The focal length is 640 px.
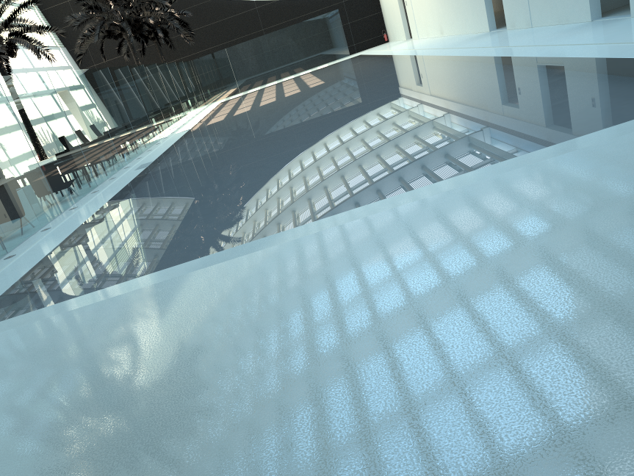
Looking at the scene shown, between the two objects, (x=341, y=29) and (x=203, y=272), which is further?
(x=341, y=29)

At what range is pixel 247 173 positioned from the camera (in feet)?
34.6

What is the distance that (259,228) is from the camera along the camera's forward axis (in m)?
6.77

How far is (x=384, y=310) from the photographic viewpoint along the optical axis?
372cm

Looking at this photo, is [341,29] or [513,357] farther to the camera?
[341,29]

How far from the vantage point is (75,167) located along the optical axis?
14.6 m

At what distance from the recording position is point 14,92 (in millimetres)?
12804

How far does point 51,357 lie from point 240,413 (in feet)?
7.70

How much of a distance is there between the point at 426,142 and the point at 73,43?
38.4 metres

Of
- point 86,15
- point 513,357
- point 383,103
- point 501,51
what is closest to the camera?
point 513,357

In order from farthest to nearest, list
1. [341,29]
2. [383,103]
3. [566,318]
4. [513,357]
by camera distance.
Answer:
[341,29]
[383,103]
[566,318]
[513,357]

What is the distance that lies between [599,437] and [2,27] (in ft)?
86.0

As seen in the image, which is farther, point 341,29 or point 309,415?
point 341,29

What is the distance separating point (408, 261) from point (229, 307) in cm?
130

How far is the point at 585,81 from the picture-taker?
350 inches

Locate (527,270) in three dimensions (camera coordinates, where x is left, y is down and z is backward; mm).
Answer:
(-1185, 188, -3654)

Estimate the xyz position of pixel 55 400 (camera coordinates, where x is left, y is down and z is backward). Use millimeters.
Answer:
(1652, 1015, -3896)

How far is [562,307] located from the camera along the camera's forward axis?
3.12m

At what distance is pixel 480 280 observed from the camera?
3.72 m

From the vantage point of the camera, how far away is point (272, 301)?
14.5 feet

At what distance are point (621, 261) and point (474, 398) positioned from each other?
4.46 feet

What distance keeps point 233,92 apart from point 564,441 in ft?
134

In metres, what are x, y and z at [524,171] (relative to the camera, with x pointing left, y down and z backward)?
(-1.74, -0.54, -5.59)
